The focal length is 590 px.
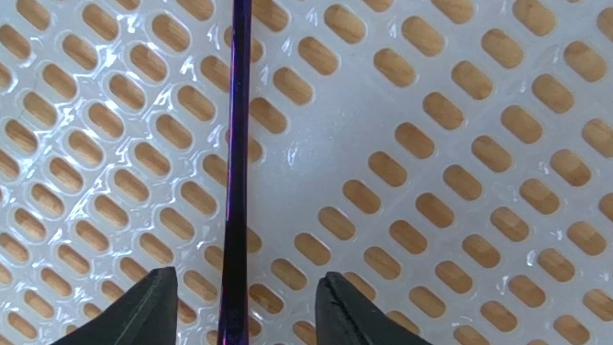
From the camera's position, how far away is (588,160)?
0.144m

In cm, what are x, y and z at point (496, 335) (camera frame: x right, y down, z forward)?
(4.8, 4.2, 15.4)

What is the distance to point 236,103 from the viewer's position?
0.146 m

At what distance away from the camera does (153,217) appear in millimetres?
154

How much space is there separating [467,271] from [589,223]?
3.0 centimetres

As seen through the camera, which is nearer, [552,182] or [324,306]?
[324,306]

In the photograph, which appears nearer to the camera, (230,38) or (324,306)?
(324,306)

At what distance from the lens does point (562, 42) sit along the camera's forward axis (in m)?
0.140

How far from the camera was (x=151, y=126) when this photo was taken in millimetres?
149

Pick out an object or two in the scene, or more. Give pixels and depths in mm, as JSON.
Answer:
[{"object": "dark purple spoon", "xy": [233, 162], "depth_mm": 149}, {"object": "white basket", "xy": [561, 93], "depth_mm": 142}]

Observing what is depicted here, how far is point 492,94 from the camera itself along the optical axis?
0.143 metres

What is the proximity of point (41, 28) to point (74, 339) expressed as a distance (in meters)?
0.088

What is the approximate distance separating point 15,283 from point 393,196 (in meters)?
0.108

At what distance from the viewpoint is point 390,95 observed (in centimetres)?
14.4

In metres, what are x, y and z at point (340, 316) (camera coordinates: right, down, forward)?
(0.006, 0.026, 0.108)

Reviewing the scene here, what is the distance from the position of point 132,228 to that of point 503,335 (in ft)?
0.329

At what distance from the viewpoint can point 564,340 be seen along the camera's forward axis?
0.502ft
